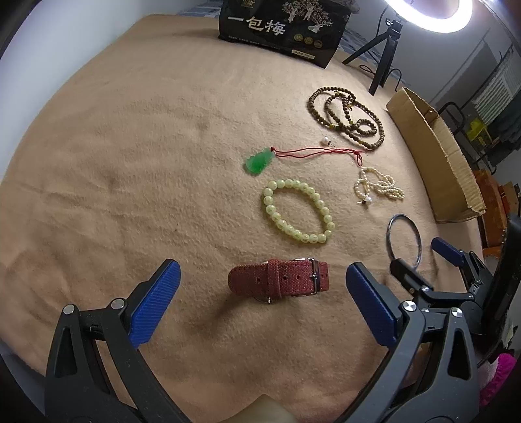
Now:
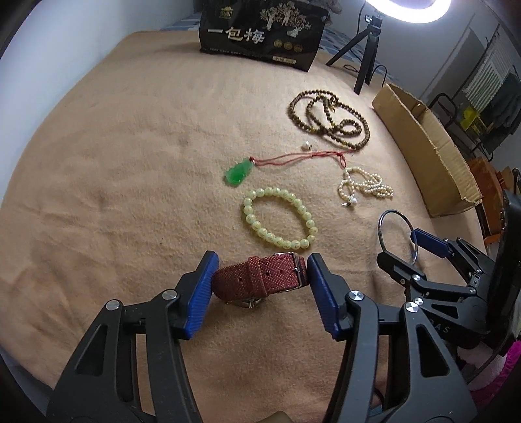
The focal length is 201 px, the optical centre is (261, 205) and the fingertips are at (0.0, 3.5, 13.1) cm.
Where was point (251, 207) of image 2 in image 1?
[271, 197]
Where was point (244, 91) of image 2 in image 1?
[263, 81]
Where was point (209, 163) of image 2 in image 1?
[229, 149]
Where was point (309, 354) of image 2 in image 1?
[320, 349]
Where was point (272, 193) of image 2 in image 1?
[292, 185]
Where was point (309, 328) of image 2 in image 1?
[321, 323]
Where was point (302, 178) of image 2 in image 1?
[321, 172]
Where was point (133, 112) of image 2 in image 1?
[149, 92]
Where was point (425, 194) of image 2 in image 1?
[432, 199]
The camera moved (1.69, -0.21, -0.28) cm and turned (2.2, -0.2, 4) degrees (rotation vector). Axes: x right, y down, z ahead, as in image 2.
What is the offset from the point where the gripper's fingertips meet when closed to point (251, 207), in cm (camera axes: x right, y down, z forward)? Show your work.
Match in image 1: (271, 197)
Lens distortion: small
Corrected for the turn = (271, 197) rotated by (-2.2, 0.2, -4) degrees = (271, 204)
Disparity in x = 271 - 251 = 20 px
Pixels from centre = 271 - 261 = 10 px
Depth = (focal length × move right - pixels from centre × move ahead) / disparity = (201 × 1.69 - 10 × (-0.28)) / 20 = (339.69 - (-2.8)) / 20 = 342.49 / 20 = 17.1 cm
Right of the camera = (x - centre x) × depth / focal length = (251 - 261) × 17.1 / 201 = -0.9 cm
Down from the camera = (y - centre y) × depth / focal length = (207 - 205) × 17.1 / 201 = 0.2 cm
Offset = (right, down, depth) - fingertips = (-0.9, 0.2, 17.1) - (0.0, 3.5, 13.1) = (-0.9, -3.3, 4.0) cm
Between the fingers? no
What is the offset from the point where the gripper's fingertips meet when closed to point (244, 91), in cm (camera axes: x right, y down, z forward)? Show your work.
Match in image 1: (263, 81)
Lens distortion: too large to triangulate
Depth ≈ 24.7 cm
Right of the camera ≈ -2.4 cm
Down from the camera ≈ -15.8 cm
Offset = (right, down, depth) - fingertips = (-2.4, -15.8, 24.7) - (0.0, 3.5, 13.1) = (-2.4, -19.3, 11.6) cm
Between the fingers? no
